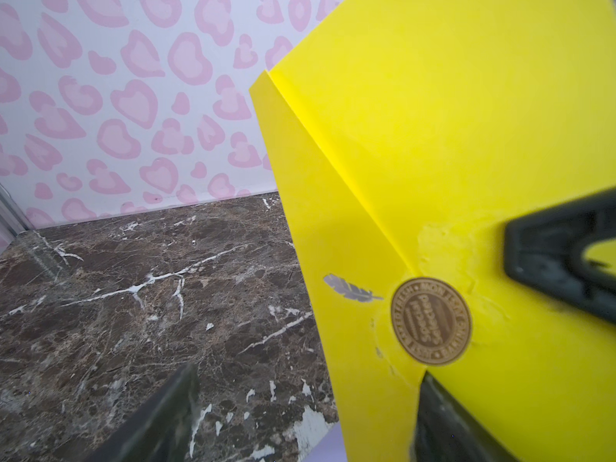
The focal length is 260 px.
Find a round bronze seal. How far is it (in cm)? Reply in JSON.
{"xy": [431, 319], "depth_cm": 7.0}
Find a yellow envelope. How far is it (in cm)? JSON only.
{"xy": [444, 116], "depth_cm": 7.0}
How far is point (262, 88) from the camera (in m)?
0.103
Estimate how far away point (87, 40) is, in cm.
38.9
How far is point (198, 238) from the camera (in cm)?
47.0
